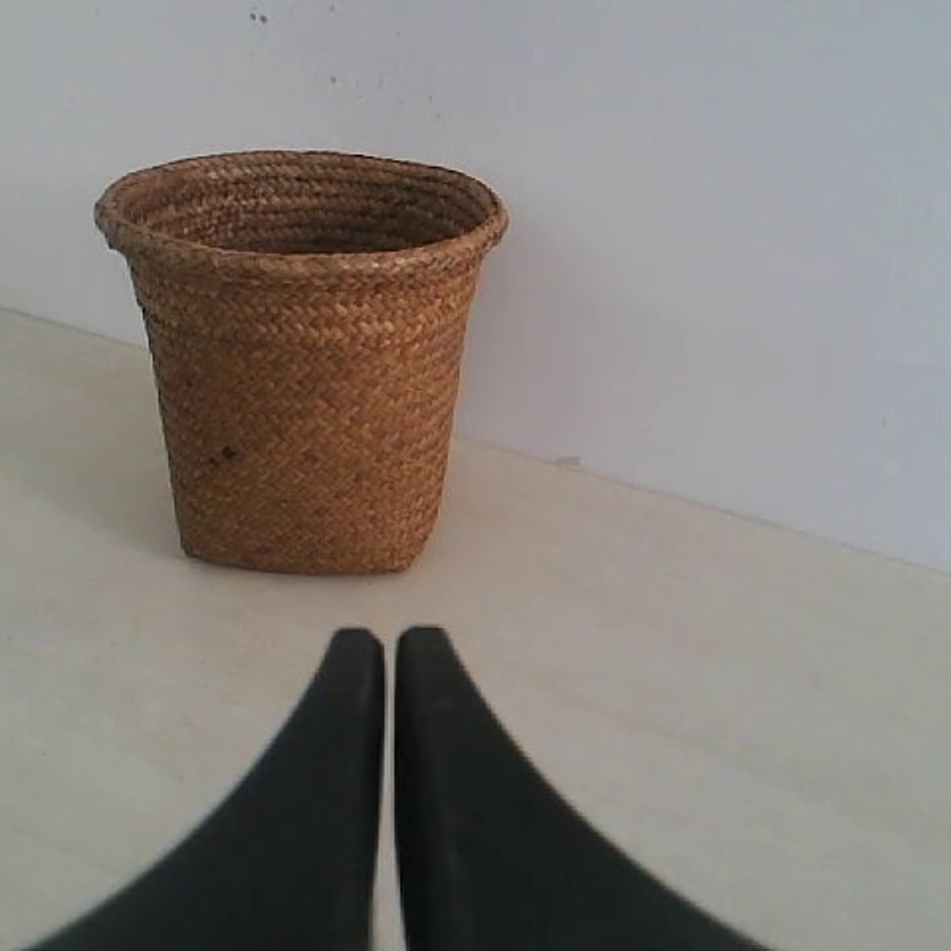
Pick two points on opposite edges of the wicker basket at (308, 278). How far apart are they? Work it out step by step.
Real size ≈ 30.9 cm
Edge pixels: (302, 153), (302, 571)
Size in pixels = 571 - 153 = 418 px
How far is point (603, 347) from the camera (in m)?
0.730
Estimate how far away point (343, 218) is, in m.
0.731
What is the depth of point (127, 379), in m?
0.927
